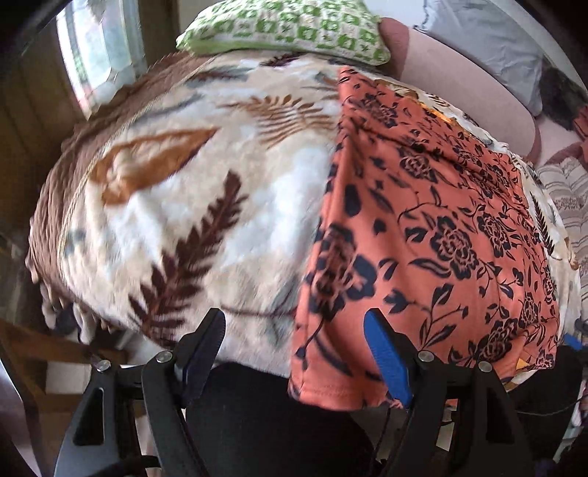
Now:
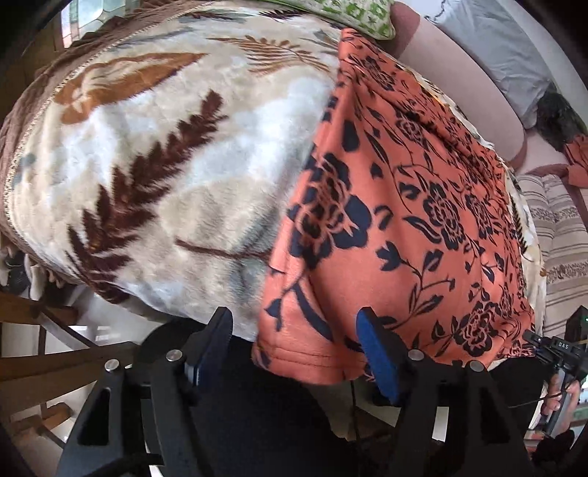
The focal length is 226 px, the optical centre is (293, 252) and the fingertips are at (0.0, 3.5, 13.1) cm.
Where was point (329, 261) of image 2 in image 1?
[342, 312]
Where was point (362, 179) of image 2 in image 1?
[366, 238]
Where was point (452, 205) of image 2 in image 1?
[463, 233]
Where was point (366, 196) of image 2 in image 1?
[371, 253]
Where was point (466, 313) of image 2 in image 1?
[484, 335]
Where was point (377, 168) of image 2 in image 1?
[380, 223]
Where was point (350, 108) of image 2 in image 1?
[350, 169]
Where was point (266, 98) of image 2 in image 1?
[277, 173]
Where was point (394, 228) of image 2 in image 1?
[399, 275]
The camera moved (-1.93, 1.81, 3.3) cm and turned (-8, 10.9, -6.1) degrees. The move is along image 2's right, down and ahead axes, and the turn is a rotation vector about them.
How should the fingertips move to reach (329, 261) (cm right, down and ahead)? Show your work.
In image 1: (342, 312)
Lens distortion: small
With the camera's turn undone = (342, 312) rotated by (8, -10.9, 6.1) degrees = (293, 281)
Shift in x = 293 - 329 = -36 px
Pixels from centre = 293 - 293 = 0 px
Depth = (focal length * move right - pixels from centre * move ahead) / shift = (226 * (-1.93) - 0 * 3.3) / (-36) = (-436.18 - 0) / (-36) = -436.18 / (-36) = 12.1 cm
Right of the camera = (x - centre x) * depth / focal length = (329 - 293) * 12.1 / 226 = 1.9 cm
Down from the camera = (y - centre y) * depth / focal length = (261 - 252) * 12.1 / 226 = 0.5 cm
Offset = (right, down, depth) - fingertips = (1.9, 0.5, 12.1) - (0.0, 3.5, 13.1) = (1.9, -3.0, -1.0) cm
Is that point where the fingertips would close? no
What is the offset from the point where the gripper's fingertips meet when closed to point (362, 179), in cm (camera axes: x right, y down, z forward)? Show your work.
In image 1: (366, 238)
Lens distortion: small
With the camera's turn undone = (366, 238) rotated by (8, -10.9, 6.1) degrees = (324, 213)
Shift in x = 324 - 362 = -38 px
Pixels from centre = 324 - 293 = 31 px
Depth = (focal length * move right - pixels from centre * move ahead) / shift = (226 * (-1.93) - 31 * 3.3) / (-38) = (-436.18 - 102.3) / (-38) = -538.48 / (-38) = 14.2 cm
Right of the camera ≈ 4.7 cm
Down from the camera ≈ -4.9 cm
Offset = (right, down, depth) - fingertips = (4.7, -4.9, 14.2) - (0.0, 3.5, 13.1) = (4.7, -8.4, 1.1) cm
Is that point where the fingertips would close? no
